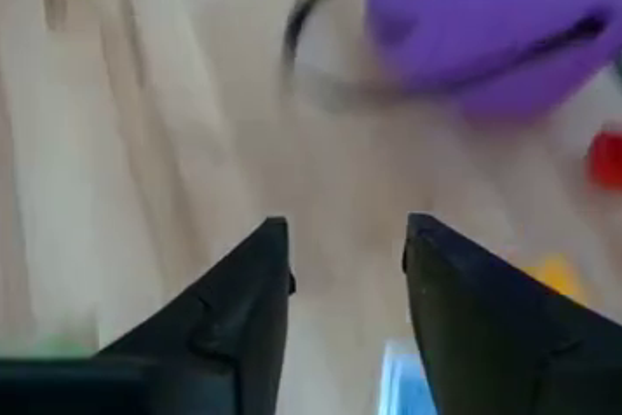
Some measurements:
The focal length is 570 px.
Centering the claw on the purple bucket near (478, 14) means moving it 78 mm to the right and 18 mm up.
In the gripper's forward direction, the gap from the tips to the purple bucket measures 190 mm.
